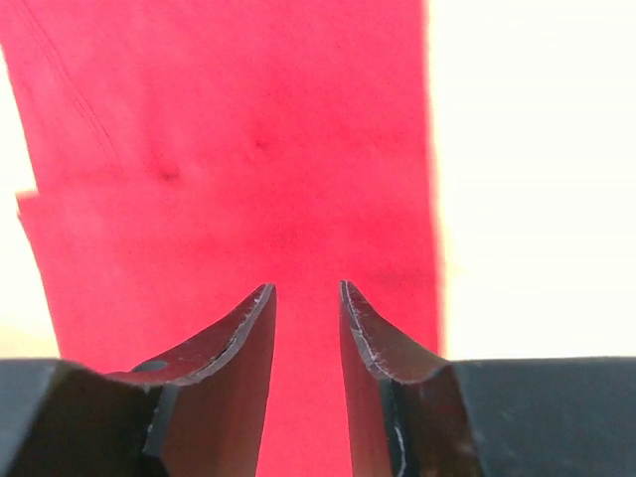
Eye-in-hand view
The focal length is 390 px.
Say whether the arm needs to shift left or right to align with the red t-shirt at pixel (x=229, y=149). left
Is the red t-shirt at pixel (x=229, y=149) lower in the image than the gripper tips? no
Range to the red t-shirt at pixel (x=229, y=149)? 21 centimetres
